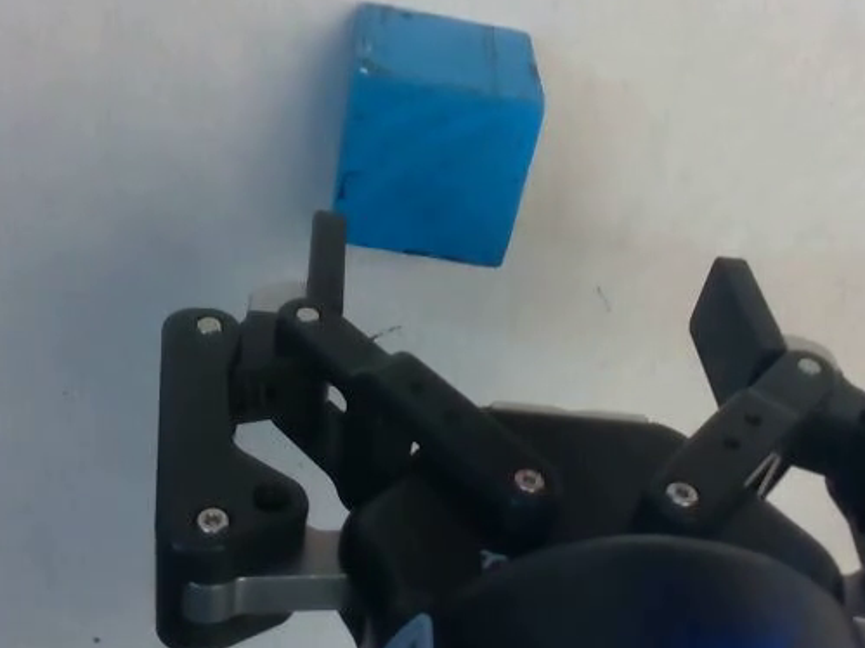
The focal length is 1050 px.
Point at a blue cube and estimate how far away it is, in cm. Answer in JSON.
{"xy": [448, 101], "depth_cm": 25.9}
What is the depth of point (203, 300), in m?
0.36
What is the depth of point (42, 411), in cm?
39.8
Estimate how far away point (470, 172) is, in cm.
26.9
